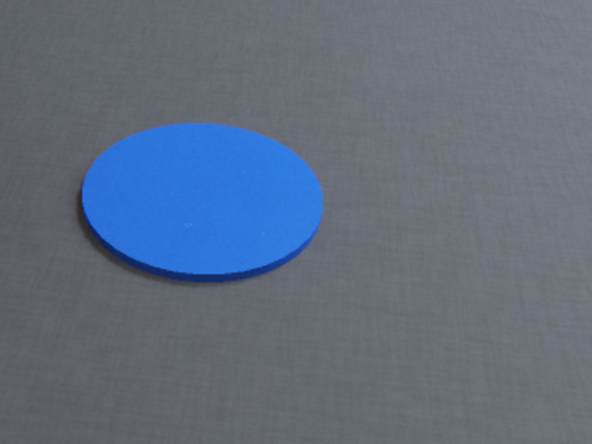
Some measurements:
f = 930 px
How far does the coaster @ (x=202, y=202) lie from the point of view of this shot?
About 34.6 cm from the camera.
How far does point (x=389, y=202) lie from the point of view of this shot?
It's about 36.4 cm away.
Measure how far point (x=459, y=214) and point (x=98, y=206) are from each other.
13.8 cm
